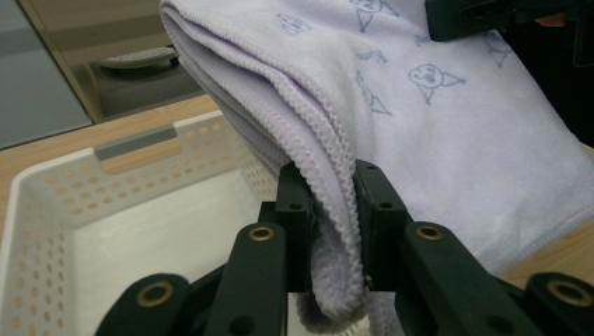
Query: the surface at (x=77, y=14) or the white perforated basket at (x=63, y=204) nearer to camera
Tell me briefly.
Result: The white perforated basket at (x=63, y=204), I think.
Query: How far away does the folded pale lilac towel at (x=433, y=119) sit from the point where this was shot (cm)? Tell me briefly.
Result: Close to 14 centimeters.
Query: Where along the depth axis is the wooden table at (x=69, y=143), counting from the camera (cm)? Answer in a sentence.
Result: The depth is 43 centimeters.
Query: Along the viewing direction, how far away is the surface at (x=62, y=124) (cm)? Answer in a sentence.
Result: The depth is 125 centimeters.
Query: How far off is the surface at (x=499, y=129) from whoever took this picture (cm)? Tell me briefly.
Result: Close to 15 centimeters.
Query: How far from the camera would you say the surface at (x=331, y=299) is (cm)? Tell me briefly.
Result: Somewhere near 8 centimeters.
